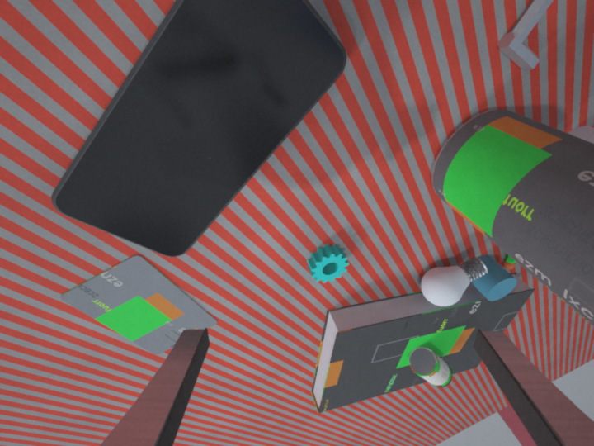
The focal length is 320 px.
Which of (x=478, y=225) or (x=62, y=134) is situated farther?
(x=478, y=225)

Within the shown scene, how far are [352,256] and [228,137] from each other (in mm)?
132

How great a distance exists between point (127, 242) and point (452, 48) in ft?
0.664

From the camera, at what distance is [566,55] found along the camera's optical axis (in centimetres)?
18.6

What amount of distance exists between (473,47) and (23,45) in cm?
20.2

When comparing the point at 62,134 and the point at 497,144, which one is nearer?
the point at 62,134

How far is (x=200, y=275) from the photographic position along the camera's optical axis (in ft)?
0.675

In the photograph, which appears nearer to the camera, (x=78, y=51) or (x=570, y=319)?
(x=78, y=51)

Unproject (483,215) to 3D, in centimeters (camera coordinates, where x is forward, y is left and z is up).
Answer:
(17.1, -10.1, 0.4)

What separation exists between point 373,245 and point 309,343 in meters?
0.117

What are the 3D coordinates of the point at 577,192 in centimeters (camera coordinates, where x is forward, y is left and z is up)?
(13.3, -11.8, 1.3)

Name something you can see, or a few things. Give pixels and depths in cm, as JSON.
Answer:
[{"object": "phone", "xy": [199, 118], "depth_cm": 14.1}, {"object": "can", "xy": [526, 197], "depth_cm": 14.8}, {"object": "book", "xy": [390, 334], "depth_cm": 27.7}, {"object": "card", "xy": [139, 305], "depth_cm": 20.5}, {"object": "bulb", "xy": [450, 281], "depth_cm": 25.2}, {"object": "battery", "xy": [430, 367], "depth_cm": 29.1}]

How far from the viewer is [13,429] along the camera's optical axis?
0.801 feet

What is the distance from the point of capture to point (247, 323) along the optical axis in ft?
0.816

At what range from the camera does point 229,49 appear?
129 millimetres

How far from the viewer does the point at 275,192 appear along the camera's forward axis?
0.184 metres

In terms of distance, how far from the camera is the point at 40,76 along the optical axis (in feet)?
0.403

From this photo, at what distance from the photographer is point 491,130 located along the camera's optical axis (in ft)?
0.575
